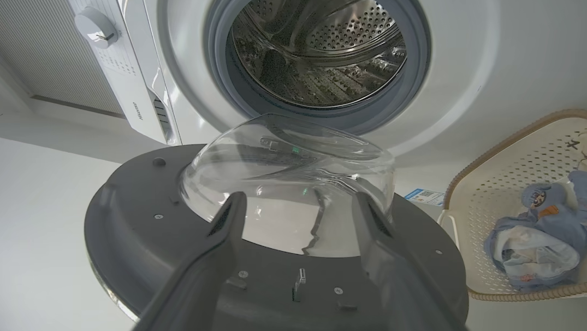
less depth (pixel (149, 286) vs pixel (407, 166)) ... pixel (149, 286)
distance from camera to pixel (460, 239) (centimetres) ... 48.5
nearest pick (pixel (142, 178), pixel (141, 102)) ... pixel (142, 178)
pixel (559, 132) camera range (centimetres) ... 35.6
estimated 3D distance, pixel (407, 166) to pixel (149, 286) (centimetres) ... 49.5
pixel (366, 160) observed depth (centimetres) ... 27.9
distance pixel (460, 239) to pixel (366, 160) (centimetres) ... 33.1
